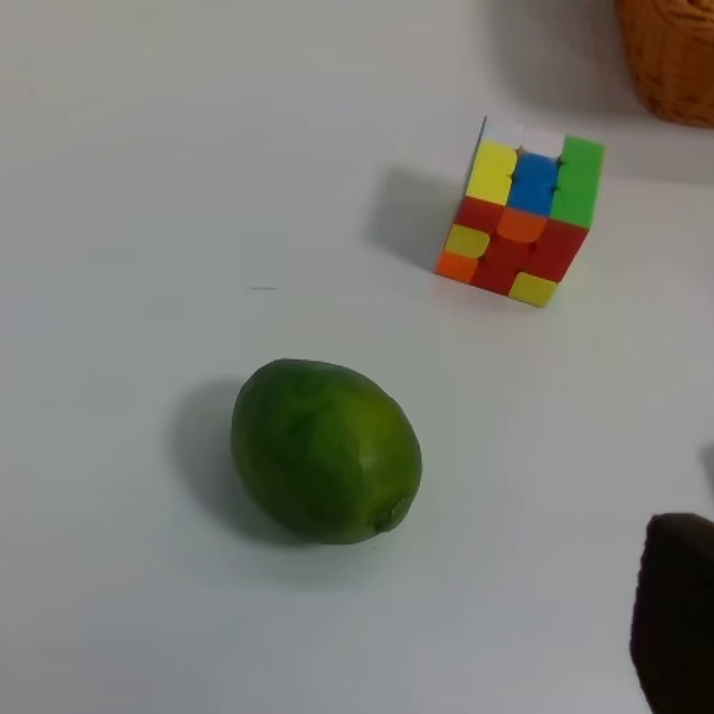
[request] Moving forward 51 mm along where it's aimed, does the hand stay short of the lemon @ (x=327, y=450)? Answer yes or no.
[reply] Yes.
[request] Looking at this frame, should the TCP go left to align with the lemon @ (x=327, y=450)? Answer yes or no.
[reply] No.
